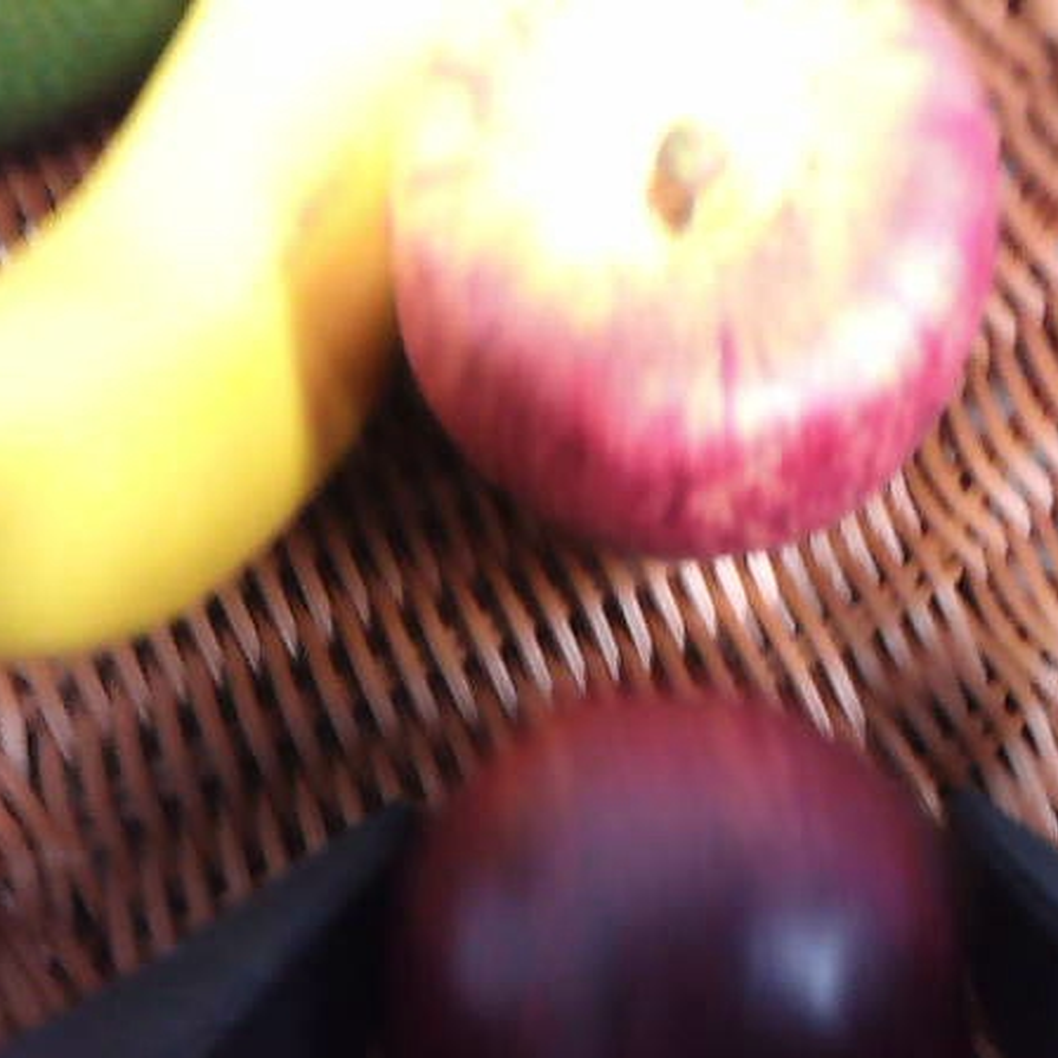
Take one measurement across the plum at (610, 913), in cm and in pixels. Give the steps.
Physical size ≈ 5.1 cm
Edge pixels: (395, 913), (957, 913)
Size in pixels = 957 − 395 = 562 px
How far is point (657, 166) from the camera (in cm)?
10.5
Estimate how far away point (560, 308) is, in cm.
10.2
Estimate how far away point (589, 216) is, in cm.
10.3
